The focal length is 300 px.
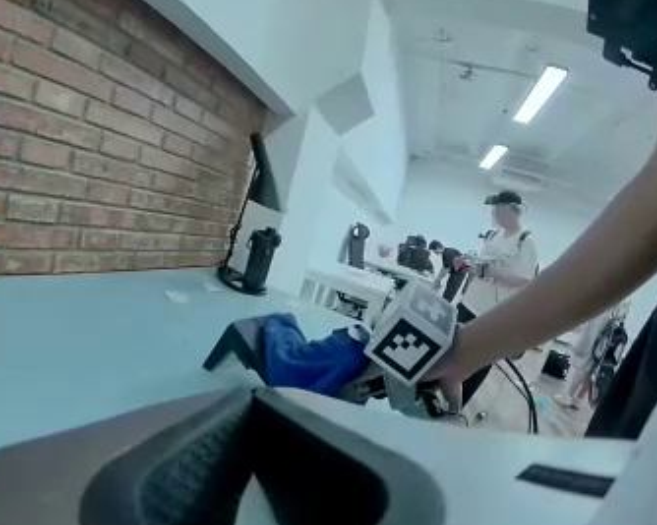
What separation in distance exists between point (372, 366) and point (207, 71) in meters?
0.890

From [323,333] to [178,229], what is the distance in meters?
0.540

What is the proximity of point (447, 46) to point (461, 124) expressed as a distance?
1963 mm

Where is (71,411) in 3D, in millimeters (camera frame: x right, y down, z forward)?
(-280, 182, 242)

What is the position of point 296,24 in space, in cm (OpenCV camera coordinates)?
(-7.5, -82.2, 84.5)

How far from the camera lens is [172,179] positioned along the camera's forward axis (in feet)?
2.455

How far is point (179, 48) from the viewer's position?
60.5 cm

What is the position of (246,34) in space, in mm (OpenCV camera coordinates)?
(-192, -615, 643)

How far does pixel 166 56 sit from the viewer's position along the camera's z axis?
0.577 meters

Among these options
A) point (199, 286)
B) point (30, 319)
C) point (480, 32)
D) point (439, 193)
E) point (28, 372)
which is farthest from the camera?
point (439, 193)

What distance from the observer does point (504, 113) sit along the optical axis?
3861 millimetres

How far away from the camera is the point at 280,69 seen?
842 mm

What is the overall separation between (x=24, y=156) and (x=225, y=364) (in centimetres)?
55.2

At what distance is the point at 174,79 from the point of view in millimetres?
630

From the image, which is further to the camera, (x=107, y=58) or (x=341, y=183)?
(x=341, y=183)

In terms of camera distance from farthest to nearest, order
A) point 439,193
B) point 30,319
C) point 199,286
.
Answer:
point 439,193 > point 199,286 > point 30,319

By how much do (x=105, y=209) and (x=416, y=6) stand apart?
162.6 centimetres

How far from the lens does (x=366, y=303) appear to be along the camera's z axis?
1.791 m

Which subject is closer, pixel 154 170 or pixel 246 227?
pixel 154 170

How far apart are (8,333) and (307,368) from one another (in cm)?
44.2

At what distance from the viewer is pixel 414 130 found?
16.876ft

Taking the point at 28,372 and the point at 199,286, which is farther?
the point at 199,286

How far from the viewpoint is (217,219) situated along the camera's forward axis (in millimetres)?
1011
